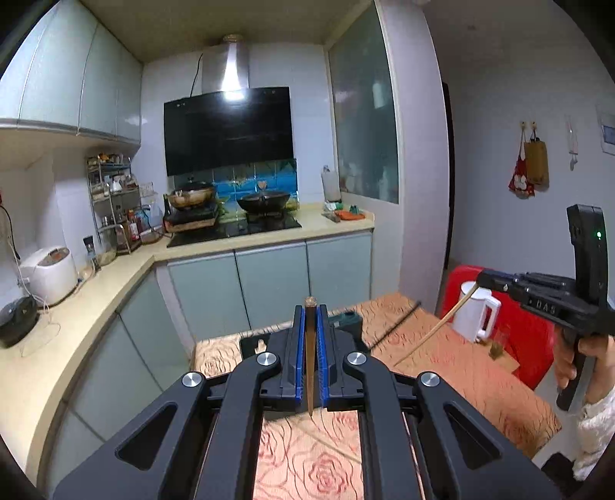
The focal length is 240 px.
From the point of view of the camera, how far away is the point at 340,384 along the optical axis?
0.067 metres

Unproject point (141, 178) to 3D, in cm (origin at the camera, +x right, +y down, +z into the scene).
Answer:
(-117.4, -54.4, 131.4)

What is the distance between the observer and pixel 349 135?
1.374m

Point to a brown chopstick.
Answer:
(310, 369)

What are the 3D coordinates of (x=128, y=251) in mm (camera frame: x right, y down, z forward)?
(-991, -23, 1041)

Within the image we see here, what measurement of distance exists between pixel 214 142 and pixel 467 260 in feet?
8.119

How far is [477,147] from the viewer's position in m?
1.606

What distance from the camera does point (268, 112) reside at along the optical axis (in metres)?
1.321

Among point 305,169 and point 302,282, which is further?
point 305,169

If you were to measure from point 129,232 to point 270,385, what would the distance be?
4.869ft

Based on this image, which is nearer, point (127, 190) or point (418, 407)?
point (418, 407)

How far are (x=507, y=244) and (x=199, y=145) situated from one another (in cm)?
252.8

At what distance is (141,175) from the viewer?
130.9 cm

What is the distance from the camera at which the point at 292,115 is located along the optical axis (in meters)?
1.473

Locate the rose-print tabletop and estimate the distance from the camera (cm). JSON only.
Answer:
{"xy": [307, 457], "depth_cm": 28.5}

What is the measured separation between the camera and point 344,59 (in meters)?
1.135

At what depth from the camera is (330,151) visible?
1631 mm

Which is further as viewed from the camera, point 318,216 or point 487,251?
point 487,251

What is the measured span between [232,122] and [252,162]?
0.311 metres
